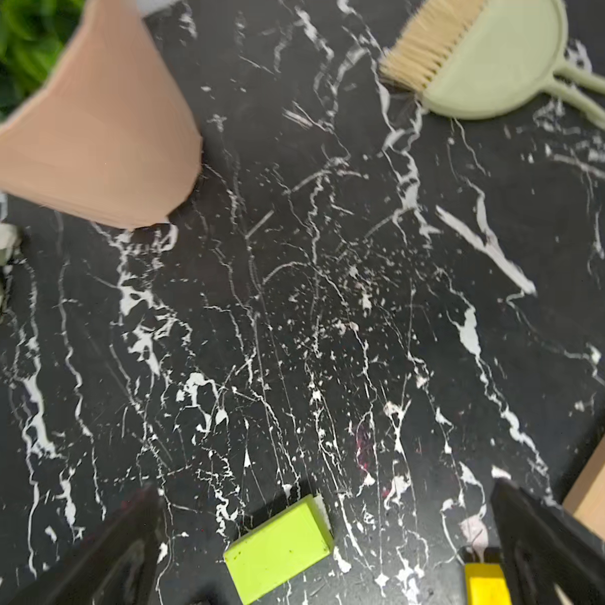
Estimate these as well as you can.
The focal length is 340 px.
Query: Give the sideways, vertical and forward/back distances from the fingertips to the dustpan seen at (490, 64). Use metres. Roughly is fine.
Result: 0.11 to the right / 0.12 up / 0.22 forward
Query: Sideways distance, fingertips to the brush seen at (427, 46)? Use metres. Roughly is fine.
Result: 0.07 to the right
Query: How far ahead along the tool axis is the brush seen at (427, 46) from the TCP? Use metres. Roughly is fine. Leave out the unit.
Result: 0.23
Query: Measure how far the brush seen at (427, 46) sits above or below the gripper's centerline in the wrist view. Use metres. Roughly is fine.
Result: 0.14 up
